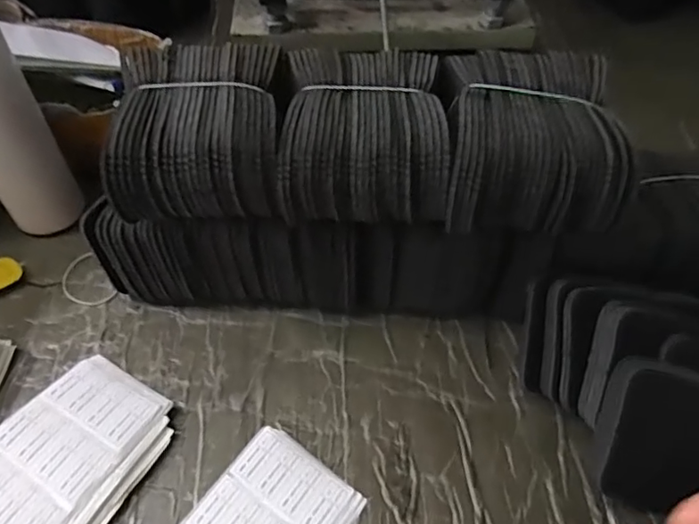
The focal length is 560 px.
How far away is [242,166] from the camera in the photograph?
36.3cm

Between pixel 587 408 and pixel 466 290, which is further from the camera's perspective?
pixel 466 290

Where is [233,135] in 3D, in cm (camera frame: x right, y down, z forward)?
(-7.6, -8.2, 36.5)

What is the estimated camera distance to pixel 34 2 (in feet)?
2.299

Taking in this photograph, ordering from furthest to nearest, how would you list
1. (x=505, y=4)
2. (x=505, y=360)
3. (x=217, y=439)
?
(x=505, y=4) → (x=505, y=360) → (x=217, y=439)

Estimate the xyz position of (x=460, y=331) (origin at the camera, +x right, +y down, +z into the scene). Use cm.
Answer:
(9.4, 5.9, 47.4)

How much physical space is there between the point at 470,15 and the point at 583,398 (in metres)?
0.460

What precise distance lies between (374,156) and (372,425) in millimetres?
202

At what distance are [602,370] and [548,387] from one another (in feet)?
0.144

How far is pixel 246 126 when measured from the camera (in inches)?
14.57

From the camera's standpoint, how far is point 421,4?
69.1cm

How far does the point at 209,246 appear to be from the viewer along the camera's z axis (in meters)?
0.434

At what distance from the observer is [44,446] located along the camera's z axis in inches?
15.38

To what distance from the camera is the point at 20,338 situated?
0.461 metres

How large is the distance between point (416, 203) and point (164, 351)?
0.241m

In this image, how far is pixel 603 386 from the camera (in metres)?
0.387

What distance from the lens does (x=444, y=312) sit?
47.8 cm

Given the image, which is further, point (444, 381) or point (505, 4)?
point (505, 4)

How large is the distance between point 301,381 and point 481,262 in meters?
0.170

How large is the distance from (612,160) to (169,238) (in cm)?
31.6

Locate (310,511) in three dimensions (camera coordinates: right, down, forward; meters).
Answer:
(-0.027, 0.171, 0.384)

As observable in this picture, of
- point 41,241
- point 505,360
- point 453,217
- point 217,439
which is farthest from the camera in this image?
point 41,241

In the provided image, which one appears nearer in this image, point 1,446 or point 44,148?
point 1,446
